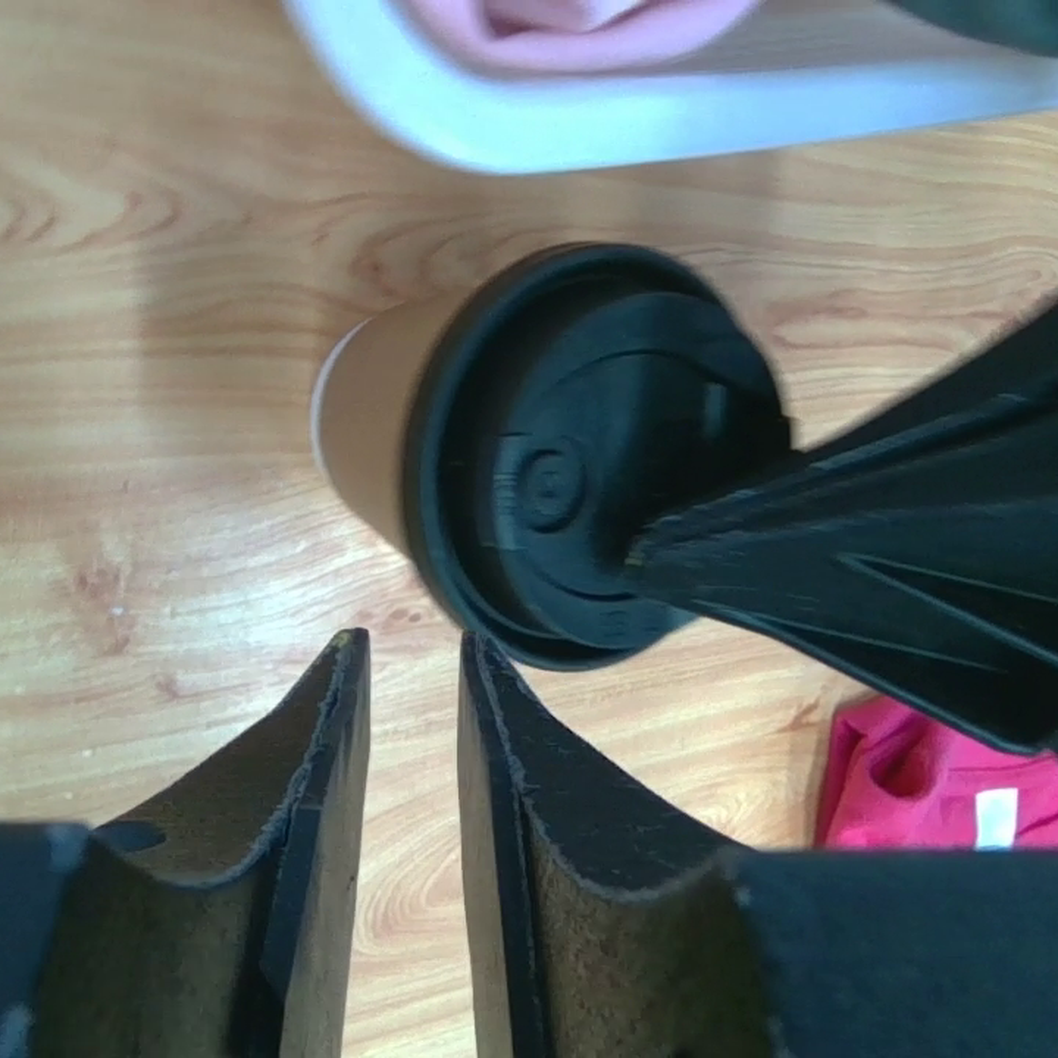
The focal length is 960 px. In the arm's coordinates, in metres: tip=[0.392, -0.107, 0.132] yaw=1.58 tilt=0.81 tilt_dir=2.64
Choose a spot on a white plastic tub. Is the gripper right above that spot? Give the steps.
White plastic tub: at (701, 115)
Going straight down, the gripper lands at: (209, 527)
Offset right in the image ~ 0.065 m
Offset up in the image ~ 0.090 m
Image right, in the arm's axes = (cos(yaw), sin(yaw)) = (cos(1.58), sin(1.58)) = (-0.009, 1.000)
Image up, in the arm's axes = (-sin(yaw), cos(yaw)) = (-1.000, -0.009)
Move = offset right * image right + offset up * image up = 0.065 * (-0.009, 1.000) + 0.090 * (-1.000, -0.009) = (-0.091, 0.064) m
New position = tip + move = (0.392, -0.107) + (-0.091, 0.064) = (0.301, -0.043) m
Distance to move = sqrt((-0.091)**2 + 0.064**2) = 0.111 m
Lined up (within 0.02 m)? 0.111 >= 0.02, so no
